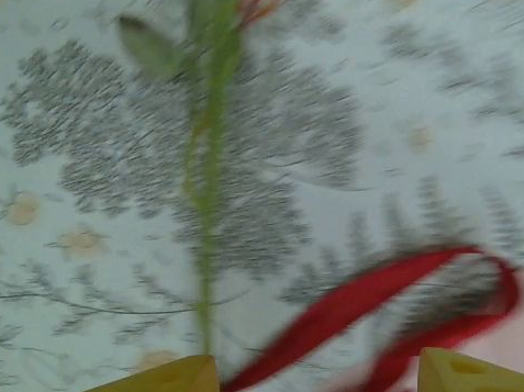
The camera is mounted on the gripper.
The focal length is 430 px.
The lateral offset of the ribbon seen at (347, 312) from the gripper fingertips is 17 mm to the right.
